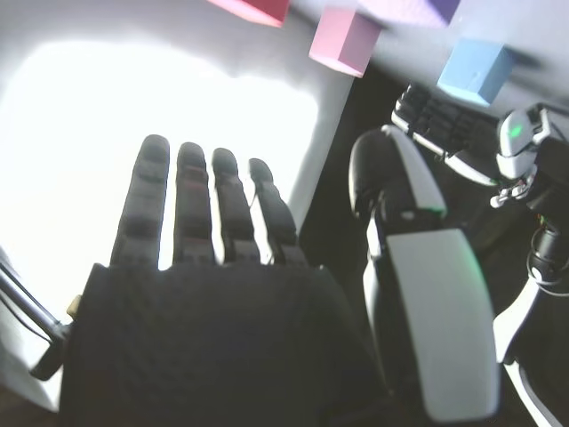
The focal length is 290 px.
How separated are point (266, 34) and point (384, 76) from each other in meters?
0.425

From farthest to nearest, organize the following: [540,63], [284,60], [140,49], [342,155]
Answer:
1. [342,155]
2. [284,60]
3. [140,49]
4. [540,63]

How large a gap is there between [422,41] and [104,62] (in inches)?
18.13

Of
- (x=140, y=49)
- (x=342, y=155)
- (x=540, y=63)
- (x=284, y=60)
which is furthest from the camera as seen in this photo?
(x=342, y=155)

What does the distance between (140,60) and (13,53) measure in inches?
6.22

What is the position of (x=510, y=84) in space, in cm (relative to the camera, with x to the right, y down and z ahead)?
(33.6, -21.5, 40.1)

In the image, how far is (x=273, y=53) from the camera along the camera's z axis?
56.3 centimetres

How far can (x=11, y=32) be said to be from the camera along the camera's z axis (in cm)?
32.2

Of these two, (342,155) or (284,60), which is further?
(342,155)

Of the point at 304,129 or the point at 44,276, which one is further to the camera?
the point at 304,129

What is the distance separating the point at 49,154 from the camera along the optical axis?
0.415 m

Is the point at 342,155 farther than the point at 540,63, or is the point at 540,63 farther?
the point at 342,155

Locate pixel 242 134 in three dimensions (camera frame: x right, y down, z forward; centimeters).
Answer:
(-9.5, -20.6, 61.7)

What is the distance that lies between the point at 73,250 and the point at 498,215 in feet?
3.453

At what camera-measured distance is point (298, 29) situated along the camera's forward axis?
22.35 inches

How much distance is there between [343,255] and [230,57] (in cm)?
73.4

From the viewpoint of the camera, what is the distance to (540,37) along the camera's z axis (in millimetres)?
227

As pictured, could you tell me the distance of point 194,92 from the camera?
506 millimetres

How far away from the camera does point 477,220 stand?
2.718 feet

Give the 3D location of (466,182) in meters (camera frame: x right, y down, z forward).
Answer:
(0.537, -0.138, 0.826)

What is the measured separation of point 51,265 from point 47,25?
38.6cm

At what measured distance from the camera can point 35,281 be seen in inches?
19.43

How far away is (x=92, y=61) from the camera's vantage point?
0.390 meters
